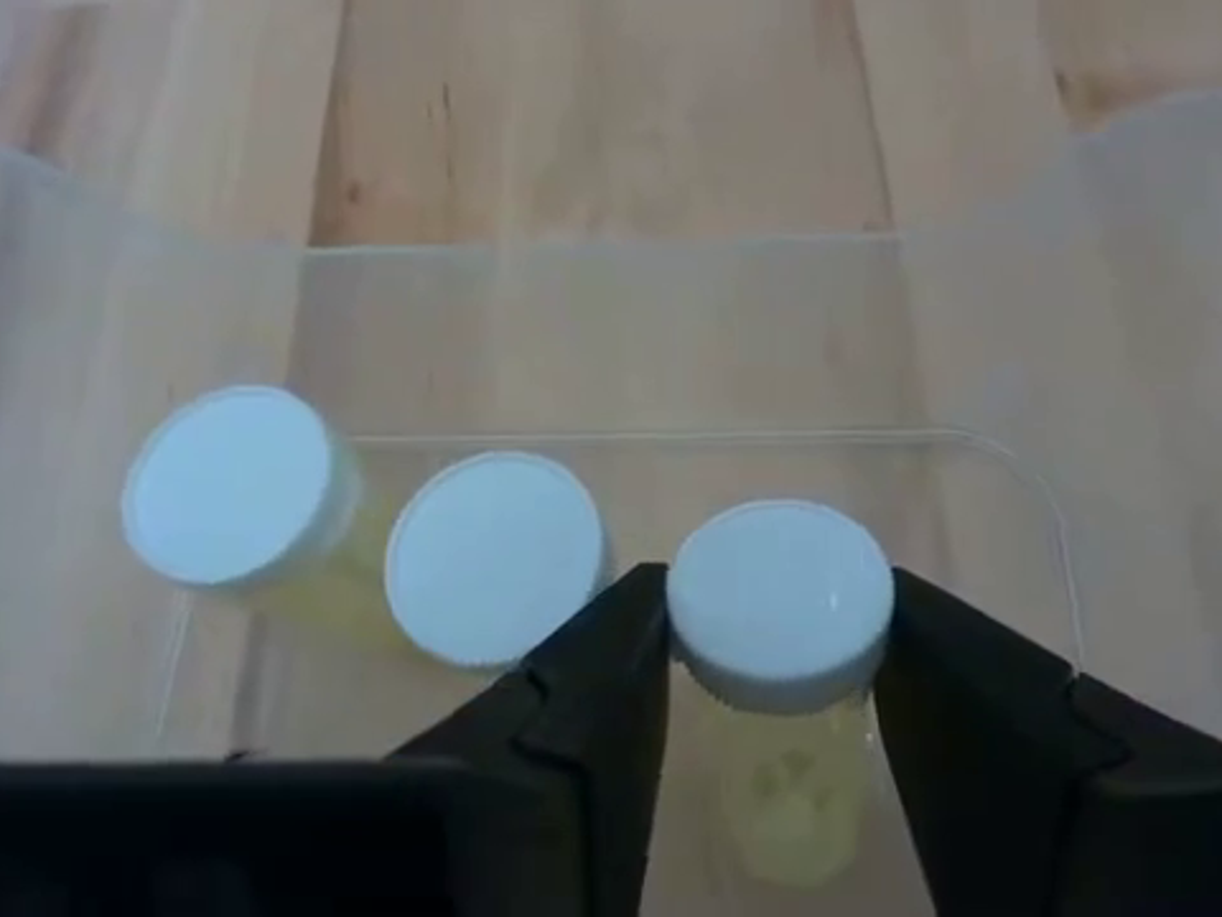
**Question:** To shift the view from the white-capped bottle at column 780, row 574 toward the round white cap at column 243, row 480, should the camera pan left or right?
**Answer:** left

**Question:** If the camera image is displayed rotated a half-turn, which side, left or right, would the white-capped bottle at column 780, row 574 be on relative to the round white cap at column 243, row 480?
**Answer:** left

